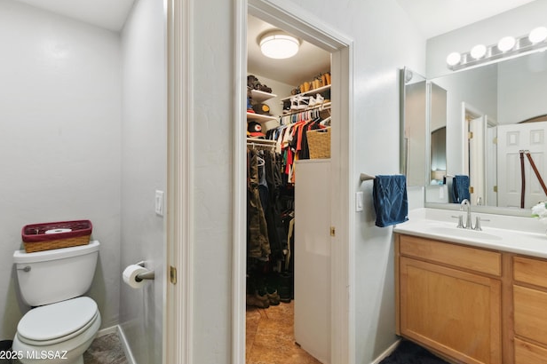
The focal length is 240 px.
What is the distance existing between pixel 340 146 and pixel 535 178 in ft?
4.71

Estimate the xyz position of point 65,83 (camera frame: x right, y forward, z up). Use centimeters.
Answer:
(-152, 179, 72)

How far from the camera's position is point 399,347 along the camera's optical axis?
1742 mm

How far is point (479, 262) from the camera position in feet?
4.57

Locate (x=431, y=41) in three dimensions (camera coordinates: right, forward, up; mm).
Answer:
(1432, 2199, 1277)

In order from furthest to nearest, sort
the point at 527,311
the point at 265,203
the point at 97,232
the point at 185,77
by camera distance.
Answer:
the point at 265,203 → the point at 97,232 → the point at 527,311 → the point at 185,77

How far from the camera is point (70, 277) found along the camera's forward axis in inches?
64.7

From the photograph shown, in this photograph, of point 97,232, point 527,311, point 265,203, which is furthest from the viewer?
point 265,203

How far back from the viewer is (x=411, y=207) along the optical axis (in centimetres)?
201

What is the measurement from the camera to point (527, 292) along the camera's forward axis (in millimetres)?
1230

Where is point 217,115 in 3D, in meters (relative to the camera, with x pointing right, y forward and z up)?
(-0.20, 0.88, 0.24)

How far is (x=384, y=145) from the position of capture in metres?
1.67

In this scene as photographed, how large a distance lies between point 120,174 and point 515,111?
119 inches

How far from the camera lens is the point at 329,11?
1.29 metres

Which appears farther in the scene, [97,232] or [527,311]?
[97,232]

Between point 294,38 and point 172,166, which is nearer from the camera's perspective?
point 172,166

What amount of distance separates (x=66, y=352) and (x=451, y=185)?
2.79 meters

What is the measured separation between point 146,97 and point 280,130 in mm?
1734

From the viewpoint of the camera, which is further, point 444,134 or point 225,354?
point 444,134

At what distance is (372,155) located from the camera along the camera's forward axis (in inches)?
62.1

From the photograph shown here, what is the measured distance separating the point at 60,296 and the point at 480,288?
103 inches

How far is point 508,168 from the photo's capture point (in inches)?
69.2

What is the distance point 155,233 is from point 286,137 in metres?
1.85
